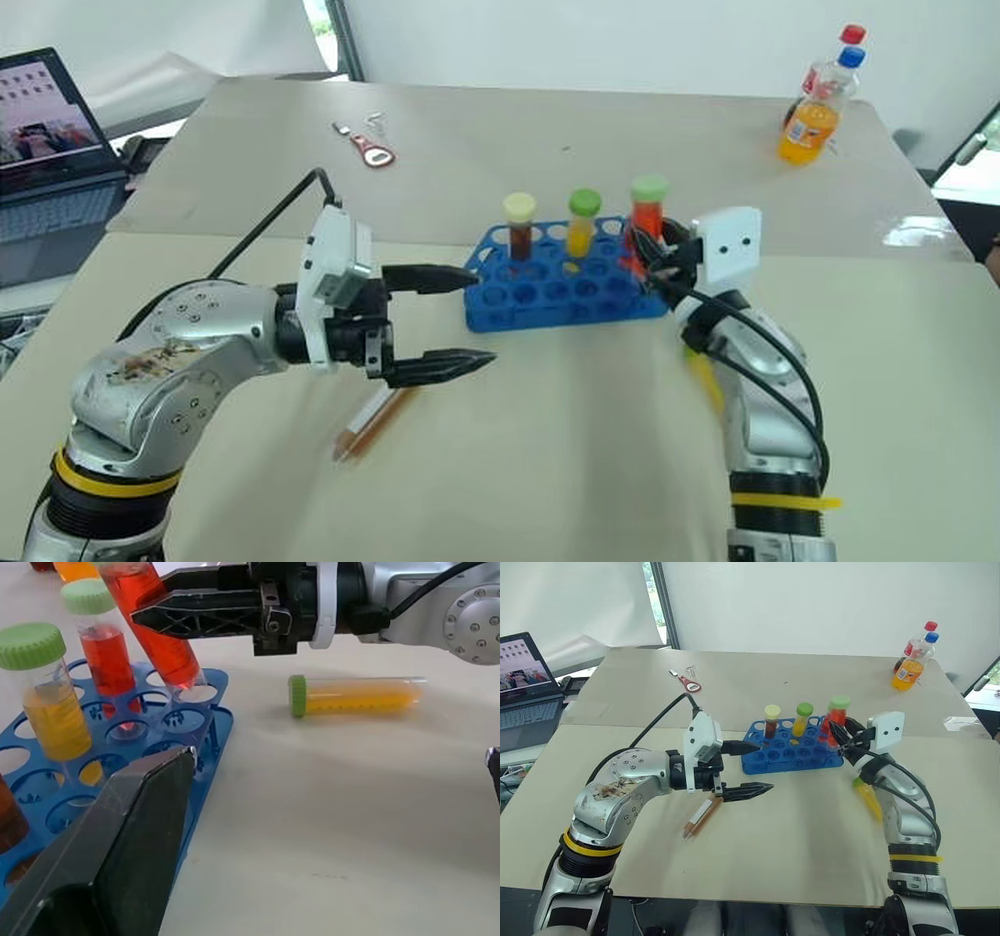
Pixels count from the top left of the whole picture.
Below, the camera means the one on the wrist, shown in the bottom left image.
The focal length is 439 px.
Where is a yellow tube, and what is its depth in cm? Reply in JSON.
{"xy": [354, 695], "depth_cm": 37.6}
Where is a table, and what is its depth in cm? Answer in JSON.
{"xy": [396, 840], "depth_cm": 28.1}
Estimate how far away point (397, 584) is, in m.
0.257
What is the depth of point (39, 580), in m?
0.681
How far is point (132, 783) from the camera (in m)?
0.075
